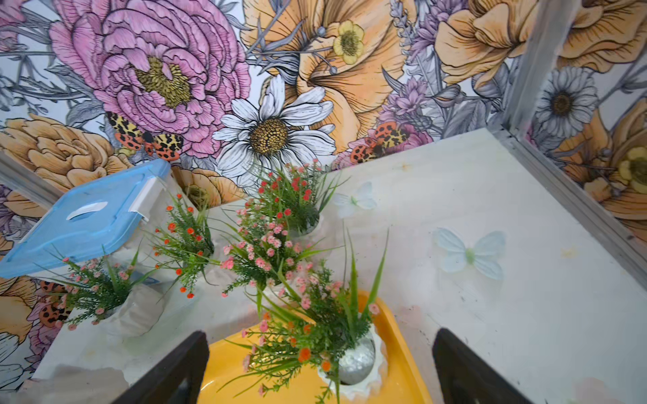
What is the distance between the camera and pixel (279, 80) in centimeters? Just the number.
46.5
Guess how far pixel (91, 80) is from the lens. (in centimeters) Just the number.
44.8
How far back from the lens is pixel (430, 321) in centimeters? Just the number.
33.3
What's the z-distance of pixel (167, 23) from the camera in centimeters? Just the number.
39.4
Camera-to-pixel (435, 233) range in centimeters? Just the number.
41.3
